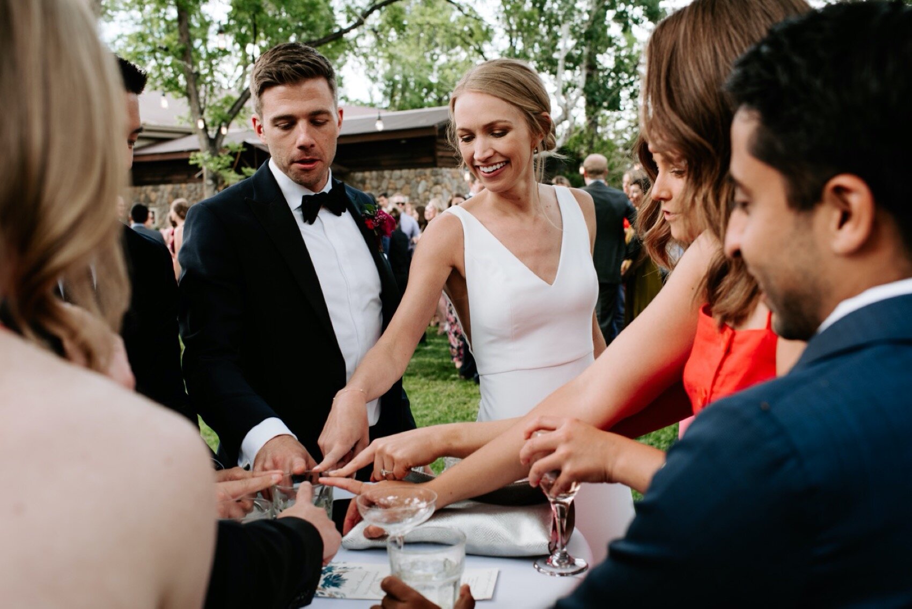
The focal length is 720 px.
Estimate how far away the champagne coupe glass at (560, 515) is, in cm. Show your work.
Edge pixels: (557, 471), (557, 576)
Actual size ~ 23.8 cm
Size in pixels = 576 - 471 = 105 px
Distance = focal length * actual size / size in pixels = 720 * 23.8 / 105 = 163.2 cm
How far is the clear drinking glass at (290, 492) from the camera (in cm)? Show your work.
Edge pixels: (271, 494), (332, 494)
Actual size ~ 14.1 cm
Size in pixels = 332 - 271 = 61 px
Distance = focal length * actual size / size in pixels = 720 * 14.1 / 61 = 166.4 cm
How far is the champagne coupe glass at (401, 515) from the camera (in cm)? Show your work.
Edge pixels: (357, 507), (435, 507)
Actual size ~ 17.2 cm
Size in pixels = 435 - 357 = 78 px
Distance = focal length * actual size / size in pixels = 720 * 17.2 / 78 = 158.8 cm
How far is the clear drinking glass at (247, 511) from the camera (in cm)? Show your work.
Edge pixels: (221, 516), (273, 508)
Actual size ~ 12.1 cm
Size in pixels = sqrt((273 - 221)**2 + (516 - 508)**2) = 53 px
Distance = focal length * actual size / size in pixels = 720 * 12.1 / 53 = 164.4 cm
